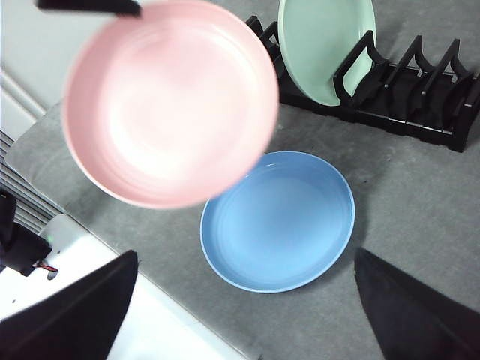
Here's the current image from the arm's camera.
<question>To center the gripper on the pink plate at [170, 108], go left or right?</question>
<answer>Should be left.</answer>
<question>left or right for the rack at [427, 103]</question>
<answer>That's right.</answer>
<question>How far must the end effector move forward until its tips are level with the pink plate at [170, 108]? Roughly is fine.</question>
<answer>About 241mm, forward only.</answer>
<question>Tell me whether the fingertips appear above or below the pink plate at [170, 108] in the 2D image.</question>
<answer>The fingertips appear below the pink plate at [170, 108] in the 2D image.</answer>
